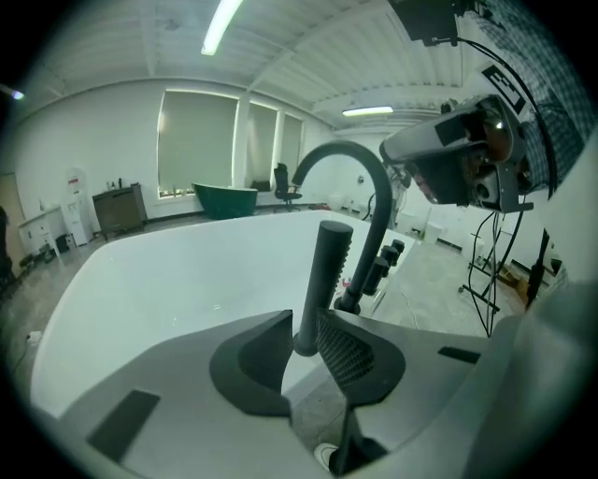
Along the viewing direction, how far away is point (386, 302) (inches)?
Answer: 41
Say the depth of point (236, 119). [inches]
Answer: 99
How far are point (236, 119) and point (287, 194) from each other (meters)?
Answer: 2.19
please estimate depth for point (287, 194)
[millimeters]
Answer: 3478
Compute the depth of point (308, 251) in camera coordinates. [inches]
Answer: 42
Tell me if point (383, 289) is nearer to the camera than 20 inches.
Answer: Yes
